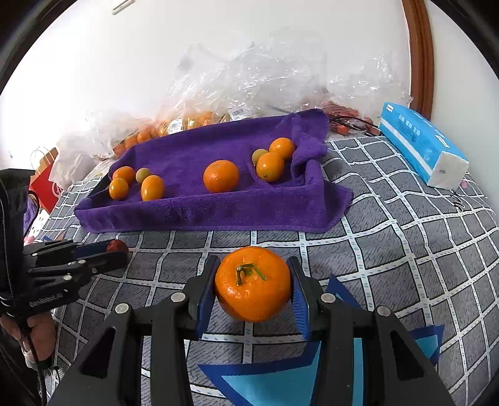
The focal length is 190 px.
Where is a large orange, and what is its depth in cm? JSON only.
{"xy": [253, 283], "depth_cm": 8.6}
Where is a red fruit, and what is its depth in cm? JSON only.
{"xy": [118, 246], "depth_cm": 15.6}
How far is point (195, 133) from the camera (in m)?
0.318
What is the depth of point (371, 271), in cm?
11.9
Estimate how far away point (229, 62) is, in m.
0.338
